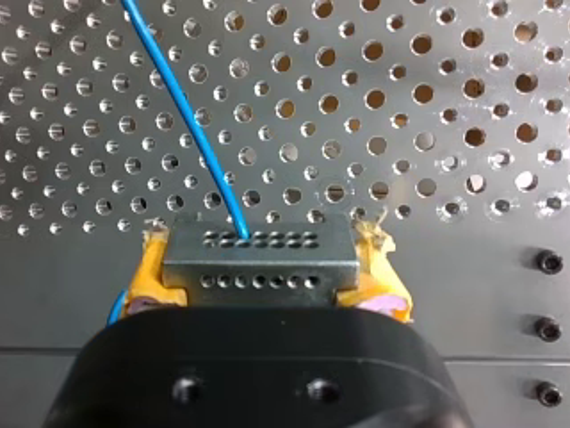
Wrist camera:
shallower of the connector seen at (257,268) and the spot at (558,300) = The connector seen at (257,268).
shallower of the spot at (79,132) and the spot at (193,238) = The spot at (193,238).
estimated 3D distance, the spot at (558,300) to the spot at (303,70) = 5.9 in.
